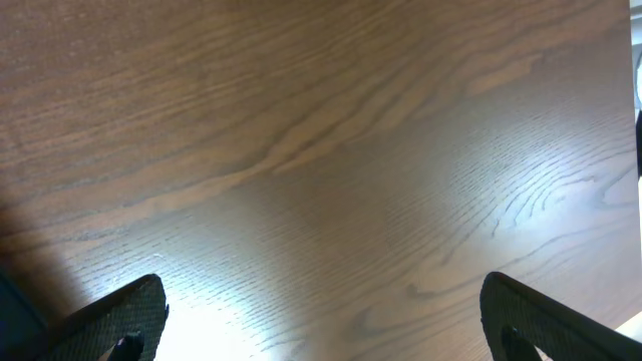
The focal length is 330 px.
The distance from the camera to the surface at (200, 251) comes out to 29 centimeters.
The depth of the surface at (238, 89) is 28 centimeters.
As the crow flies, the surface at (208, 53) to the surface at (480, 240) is 36 centimeters.
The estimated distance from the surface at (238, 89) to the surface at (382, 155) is 16 centimeters.
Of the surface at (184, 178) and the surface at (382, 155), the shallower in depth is the surface at (184, 178).
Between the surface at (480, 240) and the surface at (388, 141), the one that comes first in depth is the surface at (388, 141).
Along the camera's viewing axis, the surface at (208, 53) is 27 centimeters out.
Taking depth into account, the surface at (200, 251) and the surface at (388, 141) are 21 centimeters apart.
